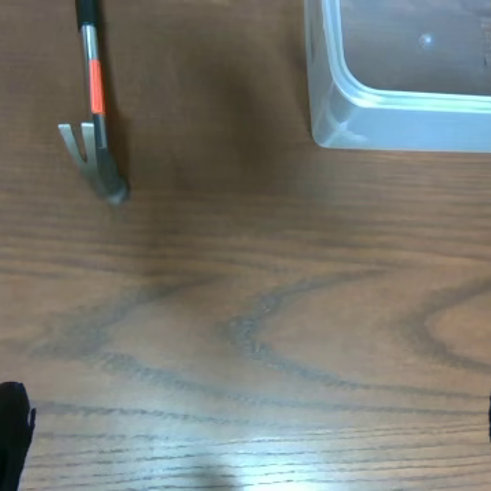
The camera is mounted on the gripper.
- the container at (457, 75) horizontal side vs hand: Right
- vertical TCP jog to the container at (457, 75) in wrist frame: Up 0.044 m
